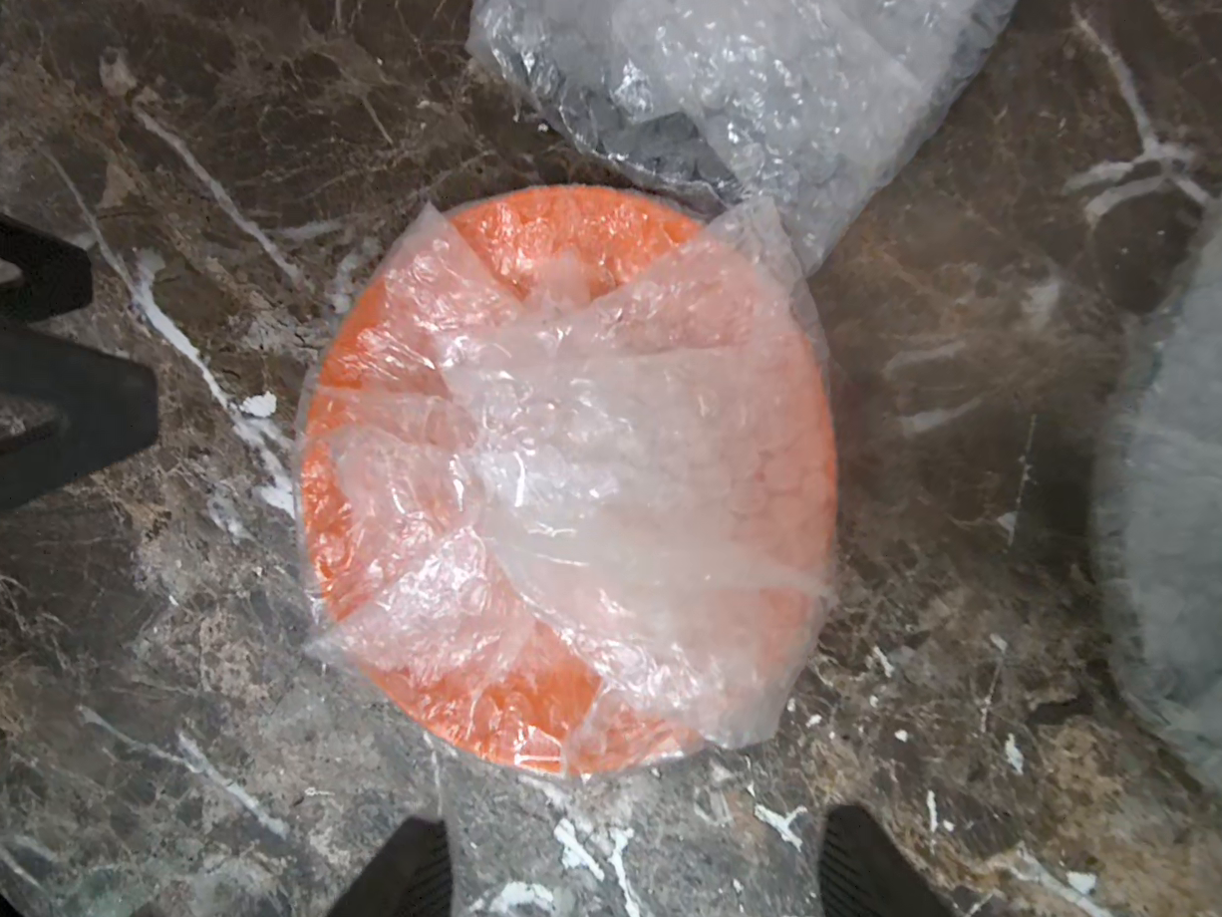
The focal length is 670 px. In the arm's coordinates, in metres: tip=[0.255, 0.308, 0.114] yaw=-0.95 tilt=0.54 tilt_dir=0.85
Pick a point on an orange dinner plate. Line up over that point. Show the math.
Orange dinner plate: at (571, 218)
Where the gripper would land: (674, 708)
Gap right in the image: about -0.031 m
Gap up in the image: about 0.119 m
Image right, in the arm's axes = (cos(yaw), sin(yaw)) = (cos(-0.95), sin(-0.95)) = (0.582, -0.813)
Image up, in the arm's axes = (-sin(yaw), cos(yaw)) = (0.813, 0.582)
Move = gap right * image right + gap up * image up = -0.031 * (0.582, -0.813) + 0.119 * (0.813, 0.582) = (0.079, 0.094) m
New position = tip + move = (0.255, 0.308) + (0.079, 0.094) = (0.334, 0.402) m
Distance to move = sqrt(0.079^2 + 0.094^2) = 0.123 m
Already lined up (within 0.02 m)? 0.123 >= 0.02, so no
